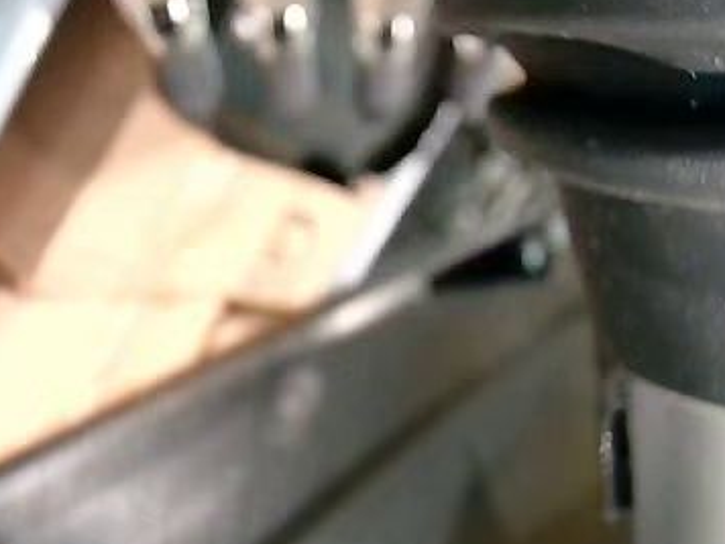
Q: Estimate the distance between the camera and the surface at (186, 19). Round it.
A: 14 centimetres.
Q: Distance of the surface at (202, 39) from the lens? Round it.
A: 14 centimetres.
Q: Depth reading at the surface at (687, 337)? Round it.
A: 7 centimetres.
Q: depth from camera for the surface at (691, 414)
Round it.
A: 8 centimetres.
